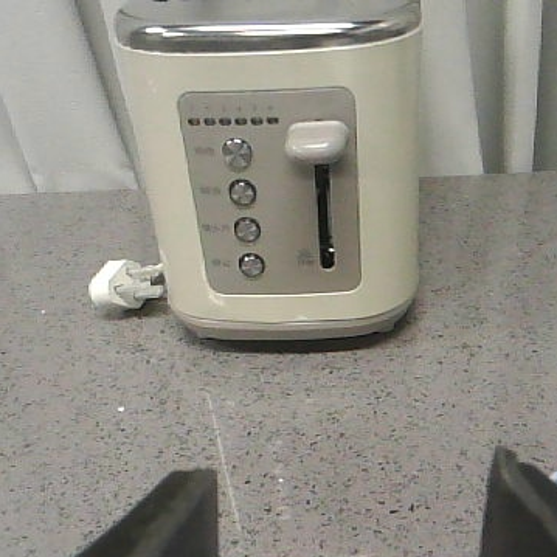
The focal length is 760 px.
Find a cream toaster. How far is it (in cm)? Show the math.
Pixel: (273, 109)
Endpoints: (141, 169), (416, 169)
Span in the image = 416 - 141 = 275 px
Actual span ≈ 13.9 cm
Depth = focal length · actual span / span in the image = 760 · 13.9 / 275 = 38.4 cm
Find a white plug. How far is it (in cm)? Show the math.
Pixel: (121, 286)
Endpoints: (88, 285), (150, 282)
Span in the image = √((150 - 88)² + (285 - 282)²) = 62 px
Actual span ≈ 3.7 cm
Depth = focal length · actual span / span in the image = 760 · 3.7 / 62 = 45.4 cm
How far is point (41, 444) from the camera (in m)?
0.388
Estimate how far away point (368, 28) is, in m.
0.339
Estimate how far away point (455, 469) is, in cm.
36.0
